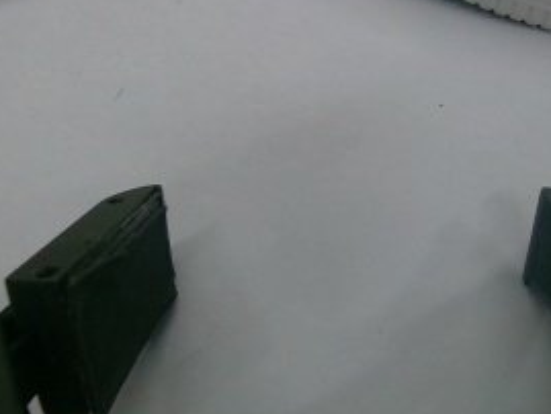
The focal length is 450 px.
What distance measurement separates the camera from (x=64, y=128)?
0.132m

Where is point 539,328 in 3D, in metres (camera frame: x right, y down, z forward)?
(0.060, 0.028, 0.094)

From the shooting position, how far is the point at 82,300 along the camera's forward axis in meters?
0.065

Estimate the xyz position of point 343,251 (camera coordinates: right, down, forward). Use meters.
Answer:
(0.017, 0.011, 0.107)

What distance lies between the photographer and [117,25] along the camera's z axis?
0.153 metres

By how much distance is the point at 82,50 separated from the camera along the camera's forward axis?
0.485 ft

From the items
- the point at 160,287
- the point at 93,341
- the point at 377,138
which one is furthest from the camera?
the point at 377,138

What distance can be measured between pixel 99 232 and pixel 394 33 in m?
0.116

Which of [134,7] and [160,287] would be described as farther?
[134,7]

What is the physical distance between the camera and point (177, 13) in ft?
0.510

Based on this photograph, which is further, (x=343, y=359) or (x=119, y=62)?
(x=119, y=62)

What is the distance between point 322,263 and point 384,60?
0.073m

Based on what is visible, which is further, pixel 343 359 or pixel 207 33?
pixel 207 33

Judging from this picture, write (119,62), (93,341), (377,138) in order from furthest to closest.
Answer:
(119,62) → (377,138) → (93,341)

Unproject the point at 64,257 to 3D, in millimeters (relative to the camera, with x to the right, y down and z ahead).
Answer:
(-30, 7, 68)

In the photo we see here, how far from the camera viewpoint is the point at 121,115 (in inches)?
5.24

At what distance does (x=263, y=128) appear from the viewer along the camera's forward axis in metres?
0.128

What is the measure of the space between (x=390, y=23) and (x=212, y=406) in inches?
5.06

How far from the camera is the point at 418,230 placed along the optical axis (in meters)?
0.109

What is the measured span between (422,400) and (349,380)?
0.016 meters

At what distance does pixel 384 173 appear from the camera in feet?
0.386

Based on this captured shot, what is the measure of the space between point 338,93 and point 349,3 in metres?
0.043
